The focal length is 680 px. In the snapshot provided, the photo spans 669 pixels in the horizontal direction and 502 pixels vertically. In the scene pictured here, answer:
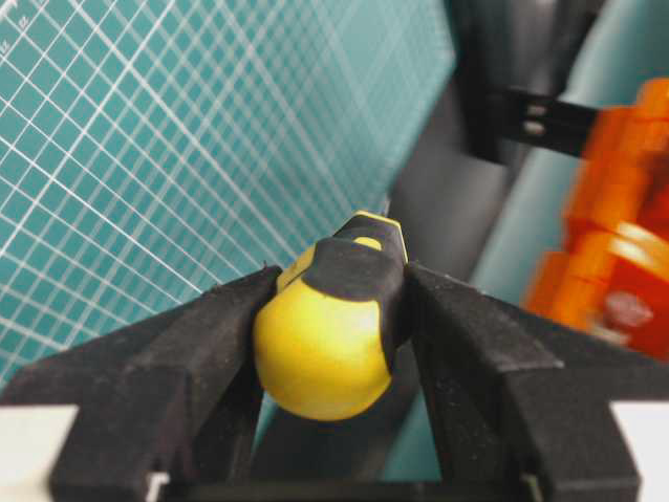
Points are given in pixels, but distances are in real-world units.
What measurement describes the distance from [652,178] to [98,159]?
27.4 centimetres

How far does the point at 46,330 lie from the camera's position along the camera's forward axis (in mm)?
248

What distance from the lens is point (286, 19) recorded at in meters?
0.30

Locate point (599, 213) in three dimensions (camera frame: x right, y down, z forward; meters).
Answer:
(0.136, -0.019, 0.350)

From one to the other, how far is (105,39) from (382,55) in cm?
19.7

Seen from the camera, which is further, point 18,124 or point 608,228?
point 608,228

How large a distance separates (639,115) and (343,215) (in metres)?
0.17

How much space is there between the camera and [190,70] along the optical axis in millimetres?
264

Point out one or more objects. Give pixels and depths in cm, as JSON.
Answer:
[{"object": "handle", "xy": [325, 335], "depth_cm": 11.5}]

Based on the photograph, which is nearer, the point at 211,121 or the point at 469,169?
the point at 211,121

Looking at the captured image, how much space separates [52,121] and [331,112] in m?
0.17

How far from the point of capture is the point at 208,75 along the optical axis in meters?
0.27

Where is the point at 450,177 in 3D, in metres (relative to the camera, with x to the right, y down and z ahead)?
(0.094, -0.060, 0.556)

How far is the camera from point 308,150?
36.0 cm

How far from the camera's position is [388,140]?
1.432ft

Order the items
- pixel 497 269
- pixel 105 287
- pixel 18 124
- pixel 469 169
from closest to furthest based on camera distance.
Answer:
pixel 18 124
pixel 105 287
pixel 469 169
pixel 497 269

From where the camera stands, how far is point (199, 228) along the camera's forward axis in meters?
0.30

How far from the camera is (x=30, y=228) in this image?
226 millimetres
